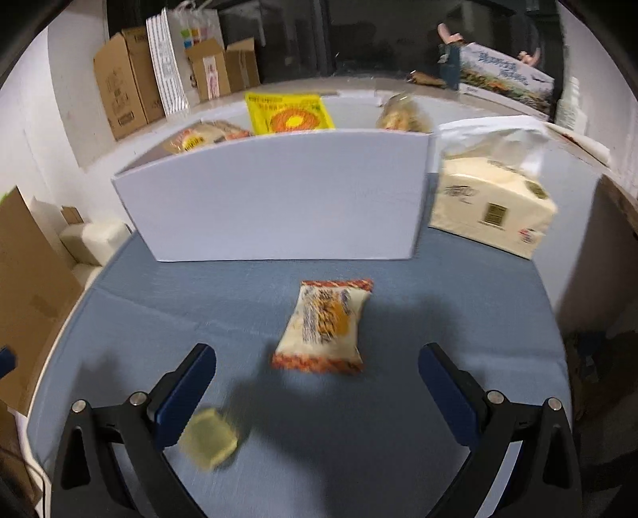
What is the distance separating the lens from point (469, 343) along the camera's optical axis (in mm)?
157

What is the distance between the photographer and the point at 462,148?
18.2 cm

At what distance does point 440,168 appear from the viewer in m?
0.200

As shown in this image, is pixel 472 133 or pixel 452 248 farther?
pixel 452 248

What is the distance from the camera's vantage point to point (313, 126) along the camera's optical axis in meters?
0.203

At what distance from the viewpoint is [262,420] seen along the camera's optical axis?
13.9 centimetres

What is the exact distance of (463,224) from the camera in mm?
218

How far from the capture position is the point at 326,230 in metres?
0.203

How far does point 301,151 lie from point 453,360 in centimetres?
18.2

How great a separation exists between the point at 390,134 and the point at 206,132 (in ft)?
0.621

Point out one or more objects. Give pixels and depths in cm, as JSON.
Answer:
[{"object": "tissue pack", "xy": [491, 207], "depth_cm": 18.8}, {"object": "white box", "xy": [279, 199], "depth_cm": 18.3}, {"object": "small orange-and-white snack packet", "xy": [323, 327], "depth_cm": 16.2}, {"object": "small round jelly cup", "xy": [209, 440], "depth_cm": 11.9}]

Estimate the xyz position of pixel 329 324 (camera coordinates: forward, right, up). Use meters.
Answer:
(0.163, 0.010, -0.033)

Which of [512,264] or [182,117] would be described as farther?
[182,117]

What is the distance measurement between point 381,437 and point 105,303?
322 mm

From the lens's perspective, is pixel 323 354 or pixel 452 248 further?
pixel 452 248

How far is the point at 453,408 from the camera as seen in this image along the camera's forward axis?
0.069 metres

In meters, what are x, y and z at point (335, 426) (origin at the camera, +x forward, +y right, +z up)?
(0.133, 0.013, -0.094)

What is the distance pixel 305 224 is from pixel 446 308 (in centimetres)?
13.7
